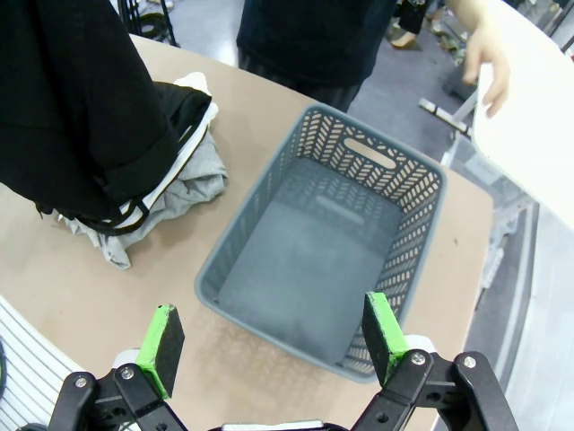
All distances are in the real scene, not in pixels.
Prompt: The point at (287, 149) to the point at (204, 296), how far? Roughly is fine.
Response: 22 centimetres

Prompt: Say which is more distant from the camera: the point at (99, 186) or the point at (333, 337).
Response: the point at (333, 337)

Prompt: Estimate the depth separation of the point at (287, 149) relative to the point at (63, 177). Roughly is fine.
Response: 20 centimetres

Prompt: Guess how far the point at (104, 75) is from the lens. Roughly is fine.
Response: 20 centimetres

Prompt: Tell me if the point at (464, 310) is beyond 30 centimetres from the camera. Write 1 for yes and 0 for no.
Response: 1

Prompt: Need depth of the point at (204, 296) from the camera. Roughly is fine.
Response: 33 centimetres

Prompt: Between the point at (104, 75) and the point at (333, 337), what's the distance? Roughly is fine.
Response: 41 centimetres

